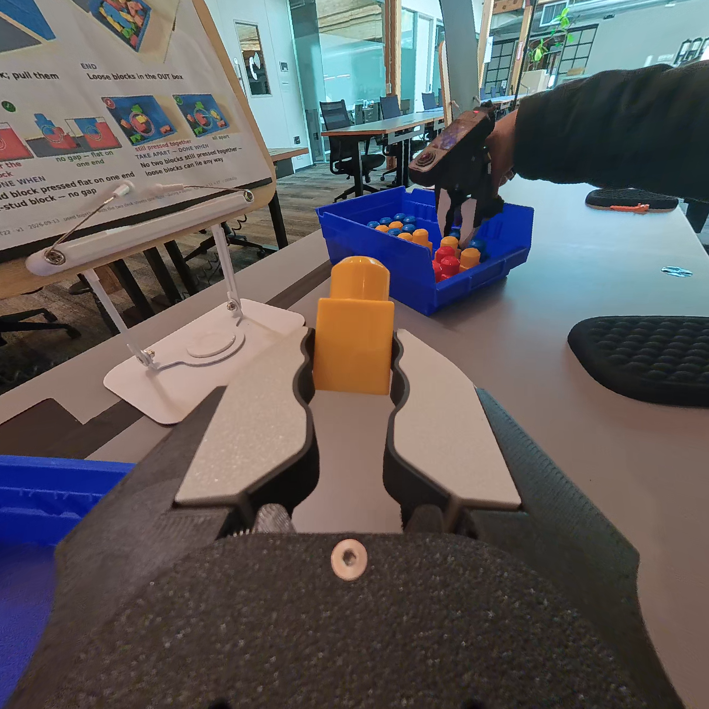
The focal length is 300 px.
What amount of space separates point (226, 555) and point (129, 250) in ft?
1.05

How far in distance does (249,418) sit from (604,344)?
37.8cm

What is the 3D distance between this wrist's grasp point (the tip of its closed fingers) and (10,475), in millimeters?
212

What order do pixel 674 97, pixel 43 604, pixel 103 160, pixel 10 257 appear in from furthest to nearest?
pixel 674 97 > pixel 103 160 > pixel 10 257 > pixel 43 604

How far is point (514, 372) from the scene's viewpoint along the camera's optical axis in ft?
1.06

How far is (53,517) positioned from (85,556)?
214mm

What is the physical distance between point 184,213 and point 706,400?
1.681 ft

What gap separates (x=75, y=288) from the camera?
7.564 ft

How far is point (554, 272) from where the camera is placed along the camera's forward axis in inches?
19.25

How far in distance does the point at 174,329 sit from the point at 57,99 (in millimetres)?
272

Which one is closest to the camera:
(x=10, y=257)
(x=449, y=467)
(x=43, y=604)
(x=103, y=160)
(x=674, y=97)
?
(x=449, y=467)

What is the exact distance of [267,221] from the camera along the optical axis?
345.7 cm

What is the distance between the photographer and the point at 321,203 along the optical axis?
12.658ft

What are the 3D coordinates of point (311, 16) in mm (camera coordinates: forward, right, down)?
(4717, -676, -5355)

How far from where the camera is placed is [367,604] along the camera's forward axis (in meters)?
0.04

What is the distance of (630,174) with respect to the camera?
34.2 cm

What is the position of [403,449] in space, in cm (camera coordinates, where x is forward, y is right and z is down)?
(7.3, 1.2, 2.3)

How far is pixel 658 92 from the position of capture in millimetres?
299

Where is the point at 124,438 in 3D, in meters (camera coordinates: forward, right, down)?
(0.298, -0.231, 0.084)

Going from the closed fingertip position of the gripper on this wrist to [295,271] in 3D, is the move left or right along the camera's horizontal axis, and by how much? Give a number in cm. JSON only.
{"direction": "left", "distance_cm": 11.3}

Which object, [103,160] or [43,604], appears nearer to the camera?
[43,604]

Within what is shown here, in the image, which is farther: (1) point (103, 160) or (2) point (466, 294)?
(2) point (466, 294)

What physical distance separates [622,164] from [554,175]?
6.9 centimetres

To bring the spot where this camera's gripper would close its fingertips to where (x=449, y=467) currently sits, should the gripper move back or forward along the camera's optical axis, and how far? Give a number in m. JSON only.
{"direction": "back", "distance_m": 0.075}

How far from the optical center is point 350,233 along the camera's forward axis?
0.47 metres

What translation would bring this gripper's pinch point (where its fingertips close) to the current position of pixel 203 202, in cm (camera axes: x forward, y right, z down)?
(17.2, -15.9, -15.2)

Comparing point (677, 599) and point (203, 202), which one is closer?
point (677, 599)
